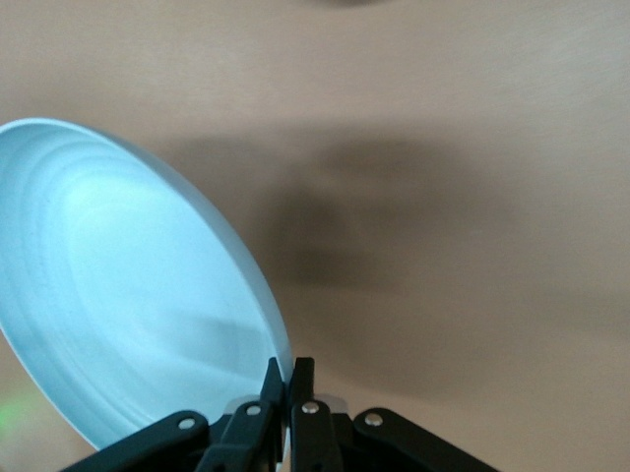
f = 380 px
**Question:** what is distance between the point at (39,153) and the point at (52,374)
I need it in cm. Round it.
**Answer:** 13 centimeters

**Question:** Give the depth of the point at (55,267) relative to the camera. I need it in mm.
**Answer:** 200 millimeters

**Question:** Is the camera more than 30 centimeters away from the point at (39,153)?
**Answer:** no

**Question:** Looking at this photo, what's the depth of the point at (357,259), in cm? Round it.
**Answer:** 29 centimeters

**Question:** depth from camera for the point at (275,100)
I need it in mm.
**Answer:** 272 millimeters

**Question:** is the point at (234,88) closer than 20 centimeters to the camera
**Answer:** no

